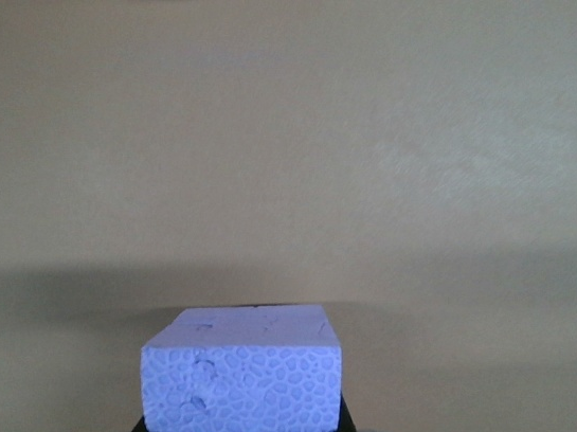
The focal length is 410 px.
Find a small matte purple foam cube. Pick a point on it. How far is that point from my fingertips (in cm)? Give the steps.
Where the fingertips would meet: at (250, 405), depth ≈ 16.4 cm
Small matte purple foam cube: at (240, 381), depth ≈ 11.8 cm
Ahead = object depth - fingertip depth = 11.8 - 16.4 = -4.6 cm
Right of the fingertips ≈ 0.0 cm
Down from the fingertips ≈ -2.4 cm
Total distance = sqrt(ahead^2 + right^2 + down^2) = sqrt((-4.6)^2 + 0.0^2 + (-2.4)^2) = 5.2 cm
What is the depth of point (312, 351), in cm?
11.6
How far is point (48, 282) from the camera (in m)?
0.218
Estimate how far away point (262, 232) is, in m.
0.212
